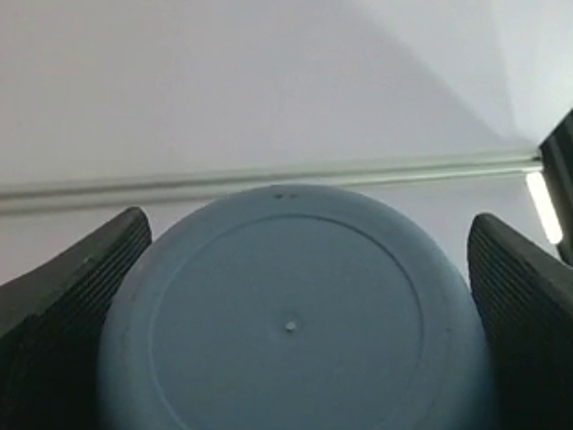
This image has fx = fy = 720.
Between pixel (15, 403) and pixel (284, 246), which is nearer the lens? Pixel (15, 403).
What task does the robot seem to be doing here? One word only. Grasping
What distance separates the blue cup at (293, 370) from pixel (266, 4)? 568 mm.
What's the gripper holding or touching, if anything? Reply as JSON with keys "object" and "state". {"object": "round blue-grey object, possibly a cup seen from its base", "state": "between the fingers, looks held"}
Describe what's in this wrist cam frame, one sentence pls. A round blue-grey object, possibly an upturned cup, sits between two dark ribbed gripper fingers, with a pale plain surface crossed by a light strip behind it.
